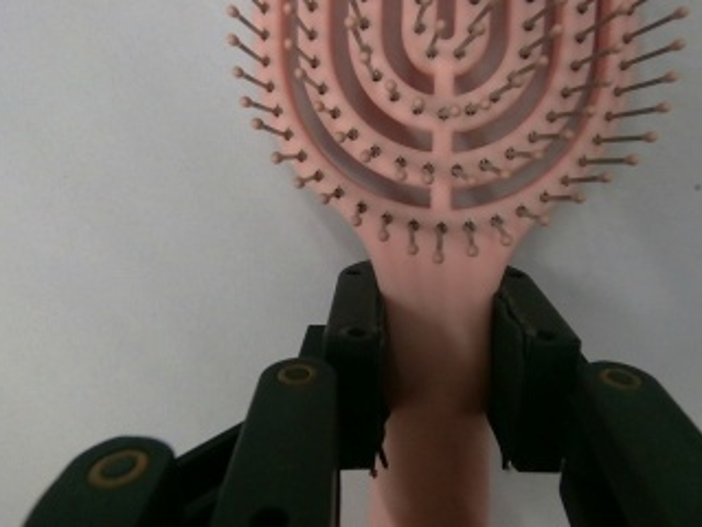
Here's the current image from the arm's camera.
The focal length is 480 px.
If I'm looking through this camera, how far away is the spot at pixel <602, 198>? Measure in inches.
Answer: 3.8 in
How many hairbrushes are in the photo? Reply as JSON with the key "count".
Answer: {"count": 1}
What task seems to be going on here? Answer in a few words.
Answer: Gripping a hairbrush by its handle
Let me know the depth of the hairbrush at pixel <446, 132>. Measure in inches.
Answer: 2.7 in
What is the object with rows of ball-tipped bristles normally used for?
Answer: It is normally used for brushing and detangling hair.
What is the true 3D distance from the spot at pixel <490, 387> to the hairbrush at pixel <446, 132>? Measure in inches.
Answer: 1.6 in
Give an estimate of the distance between the spot at pixel <270, 334> and the spot at pixel <549, 31>. Measure in inches.
Answer: 3.2 in
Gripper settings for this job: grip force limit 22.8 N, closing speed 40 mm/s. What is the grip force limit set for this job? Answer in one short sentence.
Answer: The grip force limit is 22.8 N.
